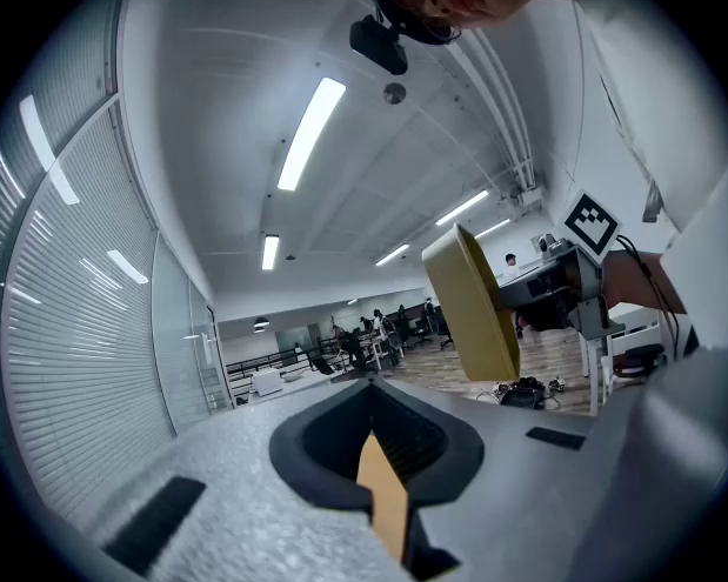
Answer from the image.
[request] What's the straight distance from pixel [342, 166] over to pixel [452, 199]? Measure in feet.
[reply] I get 10.2 ft.
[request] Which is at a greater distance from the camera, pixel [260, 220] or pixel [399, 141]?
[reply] Pixel [260, 220] is further.
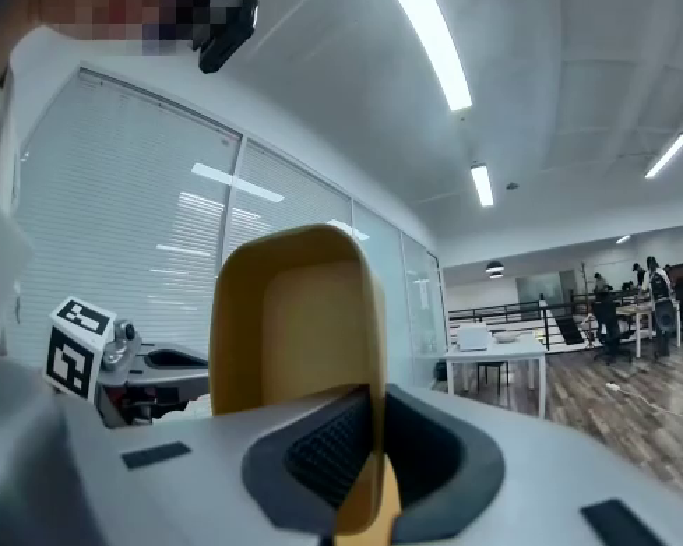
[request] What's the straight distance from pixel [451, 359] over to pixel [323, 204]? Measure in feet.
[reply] I get 6.3 ft.
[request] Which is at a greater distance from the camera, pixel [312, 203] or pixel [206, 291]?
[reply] Pixel [312, 203] is further.
